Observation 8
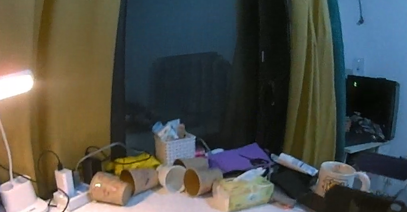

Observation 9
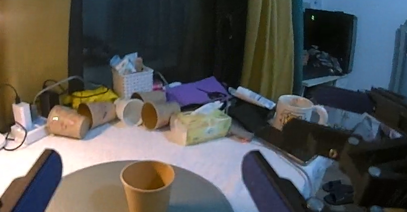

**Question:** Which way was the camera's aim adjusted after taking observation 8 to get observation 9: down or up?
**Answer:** Down.

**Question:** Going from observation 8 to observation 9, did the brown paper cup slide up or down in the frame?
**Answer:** Up.

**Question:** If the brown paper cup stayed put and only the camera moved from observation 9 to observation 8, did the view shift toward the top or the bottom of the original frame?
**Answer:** The top.

